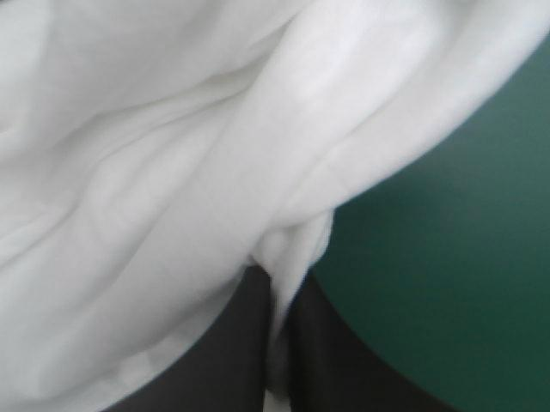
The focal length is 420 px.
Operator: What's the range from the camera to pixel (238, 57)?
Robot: 12.2 cm
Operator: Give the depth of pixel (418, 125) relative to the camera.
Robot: 11.1 cm
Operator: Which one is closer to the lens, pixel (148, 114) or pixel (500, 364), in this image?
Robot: pixel (148, 114)
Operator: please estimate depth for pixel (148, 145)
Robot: 13.0 cm
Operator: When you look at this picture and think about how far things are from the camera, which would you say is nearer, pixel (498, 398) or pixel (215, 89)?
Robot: pixel (215, 89)
